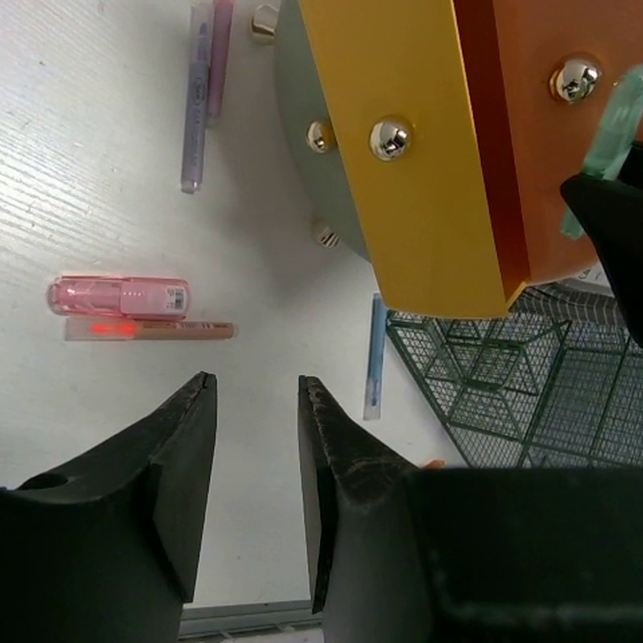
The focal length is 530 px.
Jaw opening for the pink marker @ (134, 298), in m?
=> roughly 0.023 m
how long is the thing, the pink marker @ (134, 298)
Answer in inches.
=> roughly 3.3 in
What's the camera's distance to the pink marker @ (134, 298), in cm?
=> roughly 31.4 cm
